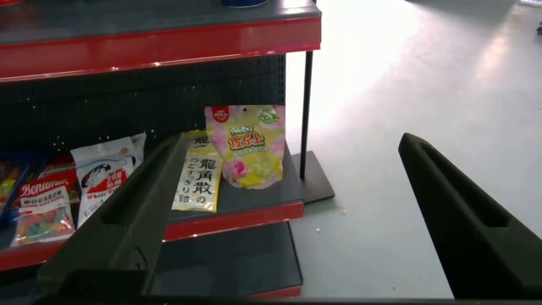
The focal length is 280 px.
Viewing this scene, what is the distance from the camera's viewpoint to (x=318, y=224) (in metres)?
1.14

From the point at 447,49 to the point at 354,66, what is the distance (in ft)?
2.66

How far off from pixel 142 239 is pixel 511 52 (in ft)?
9.40

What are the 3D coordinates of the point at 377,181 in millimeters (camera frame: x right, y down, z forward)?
(499, 133, 1295)

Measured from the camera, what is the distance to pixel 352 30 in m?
2.24

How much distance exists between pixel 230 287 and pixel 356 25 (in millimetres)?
2229

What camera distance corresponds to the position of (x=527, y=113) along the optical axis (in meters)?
1.66

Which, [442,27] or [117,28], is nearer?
[117,28]

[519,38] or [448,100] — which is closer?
[448,100]

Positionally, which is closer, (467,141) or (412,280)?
(412,280)

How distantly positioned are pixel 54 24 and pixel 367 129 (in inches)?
56.46

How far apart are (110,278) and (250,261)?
0.96m

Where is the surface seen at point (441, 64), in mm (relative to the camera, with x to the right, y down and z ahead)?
(1225, -635, 1976)

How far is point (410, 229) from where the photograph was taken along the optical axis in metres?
1.14

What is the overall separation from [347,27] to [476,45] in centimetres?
100.4

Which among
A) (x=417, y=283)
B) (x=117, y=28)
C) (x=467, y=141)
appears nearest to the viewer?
(x=117, y=28)

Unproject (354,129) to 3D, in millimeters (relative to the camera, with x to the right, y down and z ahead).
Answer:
(462, -133, 1529)

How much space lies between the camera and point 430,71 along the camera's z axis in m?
1.92

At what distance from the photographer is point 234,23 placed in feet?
1.08

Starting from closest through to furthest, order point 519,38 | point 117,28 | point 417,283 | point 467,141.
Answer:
1. point 117,28
2. point 417,283
3. point 467,141
4. point 519,38

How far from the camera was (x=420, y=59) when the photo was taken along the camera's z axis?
2.01 metres

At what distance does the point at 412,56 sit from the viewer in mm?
2027

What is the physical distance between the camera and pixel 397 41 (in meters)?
2.15
